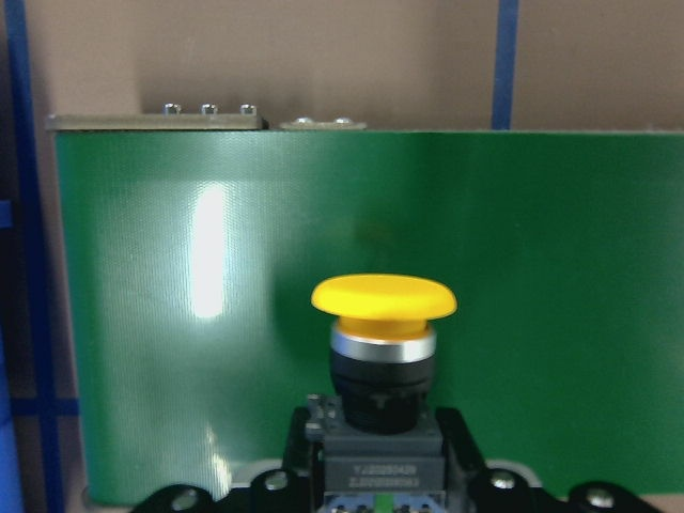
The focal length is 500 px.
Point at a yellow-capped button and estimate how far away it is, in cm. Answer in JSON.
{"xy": [383, 307], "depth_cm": 14.0}
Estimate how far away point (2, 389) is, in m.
0.260
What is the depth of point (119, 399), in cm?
19.5
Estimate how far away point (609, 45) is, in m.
0.249
